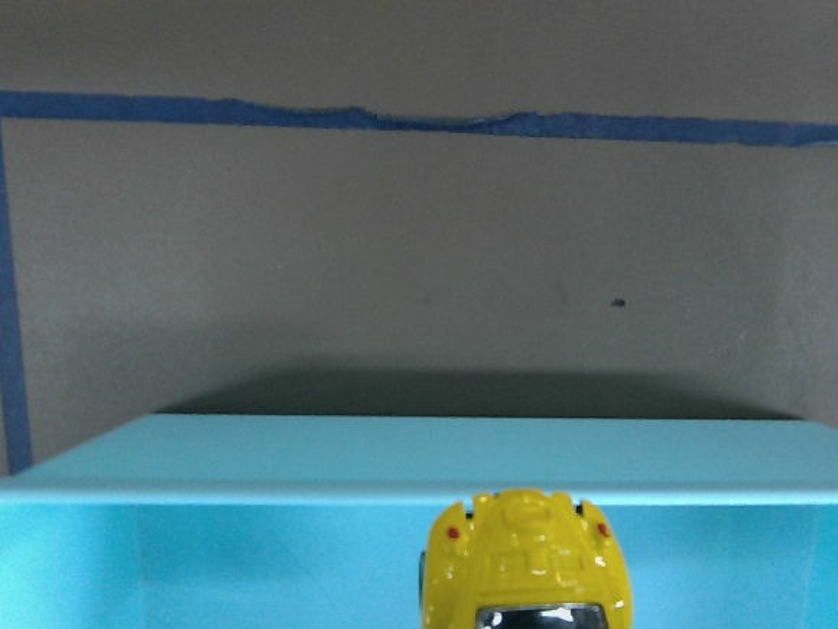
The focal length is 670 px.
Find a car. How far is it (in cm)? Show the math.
Pixel: (525, 577)
Opposite edges: (419, 591), (630, 591)
Apparent span = 630 - 419 = 211 px
True span ≈ 4.3 cm
Distance = focal length · true span / apparent span = 670 · 4.3 / 211 = 13.7 cm
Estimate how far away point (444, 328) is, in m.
0.28
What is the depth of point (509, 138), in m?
0.27
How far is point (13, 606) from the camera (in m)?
0.21
